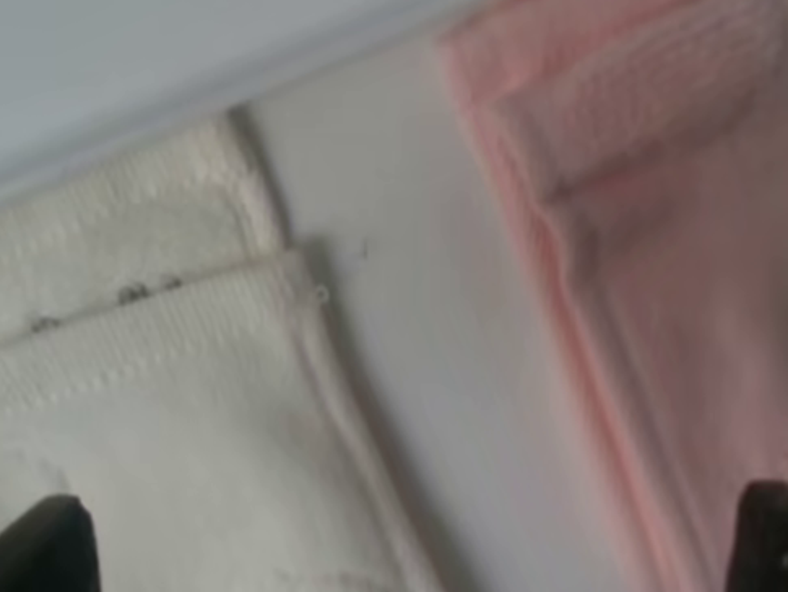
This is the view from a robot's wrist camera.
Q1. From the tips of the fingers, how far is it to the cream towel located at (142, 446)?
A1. 7.0cm.

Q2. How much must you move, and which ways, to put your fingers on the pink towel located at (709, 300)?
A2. Right 5.8cm, up 0.3cm, forward 6.3cm.

